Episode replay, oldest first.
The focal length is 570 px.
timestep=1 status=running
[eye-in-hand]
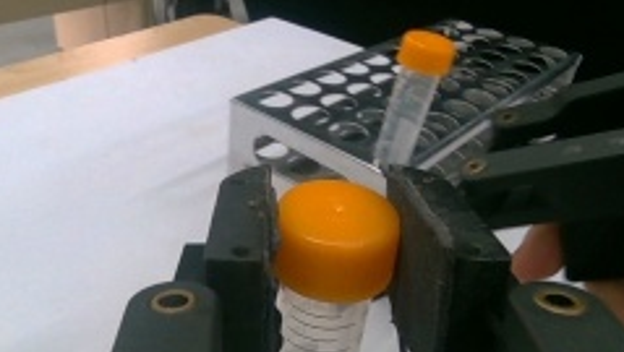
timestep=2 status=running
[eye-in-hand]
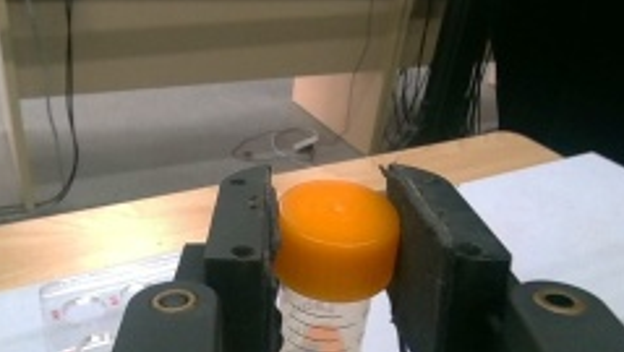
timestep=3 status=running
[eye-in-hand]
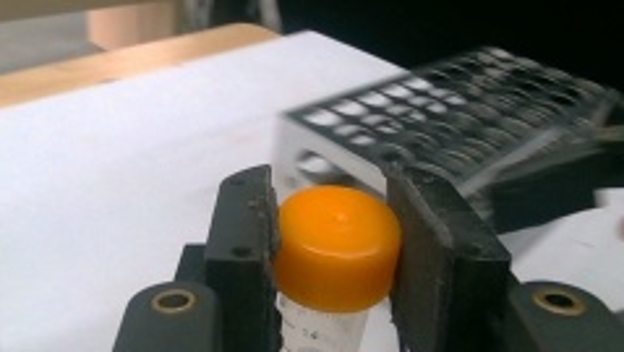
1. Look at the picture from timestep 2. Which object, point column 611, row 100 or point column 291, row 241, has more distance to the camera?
point column 611, row 100
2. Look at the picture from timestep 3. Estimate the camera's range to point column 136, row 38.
~190.8 cm
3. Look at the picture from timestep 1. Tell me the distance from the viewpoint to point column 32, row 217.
~30.4 cm
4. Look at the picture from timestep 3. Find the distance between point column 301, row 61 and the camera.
~58.0 cm
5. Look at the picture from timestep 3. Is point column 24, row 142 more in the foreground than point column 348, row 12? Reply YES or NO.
YES
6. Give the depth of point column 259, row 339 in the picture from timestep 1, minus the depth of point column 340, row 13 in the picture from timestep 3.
-132.8 cm
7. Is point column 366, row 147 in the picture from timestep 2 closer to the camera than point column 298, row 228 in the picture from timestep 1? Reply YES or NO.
NO
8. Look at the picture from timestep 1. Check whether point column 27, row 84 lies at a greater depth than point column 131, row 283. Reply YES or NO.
YES
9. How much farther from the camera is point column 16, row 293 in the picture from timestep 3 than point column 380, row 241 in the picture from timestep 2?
16.7 cm
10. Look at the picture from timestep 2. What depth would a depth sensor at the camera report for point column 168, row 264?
~36.0 cm
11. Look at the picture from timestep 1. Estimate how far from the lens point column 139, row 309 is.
~6.9 cm
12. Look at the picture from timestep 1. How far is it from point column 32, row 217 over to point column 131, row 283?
~8.0 cm
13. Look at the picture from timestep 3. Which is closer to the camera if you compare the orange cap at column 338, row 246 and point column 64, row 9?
the orange cap at column 338, row 246
